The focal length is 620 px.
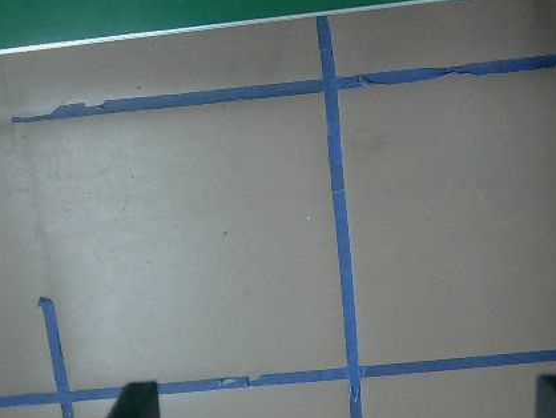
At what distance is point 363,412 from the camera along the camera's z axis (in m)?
0.53

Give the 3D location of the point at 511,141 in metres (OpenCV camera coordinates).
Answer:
(0.181, -0.052, 0.472)

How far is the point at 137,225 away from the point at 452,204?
0.825 feet

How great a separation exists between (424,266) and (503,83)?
0.16 metres

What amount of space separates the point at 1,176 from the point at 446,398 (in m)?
0.41

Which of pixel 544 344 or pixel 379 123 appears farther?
pixel 544 344

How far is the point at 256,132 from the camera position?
47.9 cm

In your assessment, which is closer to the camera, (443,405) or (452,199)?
(452,199)

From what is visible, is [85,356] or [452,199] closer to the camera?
[452,199]

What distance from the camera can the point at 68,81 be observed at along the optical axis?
475 mm

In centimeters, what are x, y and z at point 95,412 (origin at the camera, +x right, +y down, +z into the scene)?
(-15.5, 17.2, 54.3)

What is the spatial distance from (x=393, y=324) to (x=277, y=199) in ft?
0.46

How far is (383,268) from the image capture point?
501mm

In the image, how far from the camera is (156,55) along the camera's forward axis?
46.7 centimetres

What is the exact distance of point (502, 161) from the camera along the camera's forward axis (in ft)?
1.56

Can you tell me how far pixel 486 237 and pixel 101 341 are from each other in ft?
1.07

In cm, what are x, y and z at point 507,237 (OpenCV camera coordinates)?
(18.3, 2.3, 49.1)

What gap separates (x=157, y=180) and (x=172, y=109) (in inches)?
2.26

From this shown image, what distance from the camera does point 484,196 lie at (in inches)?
19.04

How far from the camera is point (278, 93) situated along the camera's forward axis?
471 mm

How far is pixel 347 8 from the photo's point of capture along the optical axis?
0.38 metres
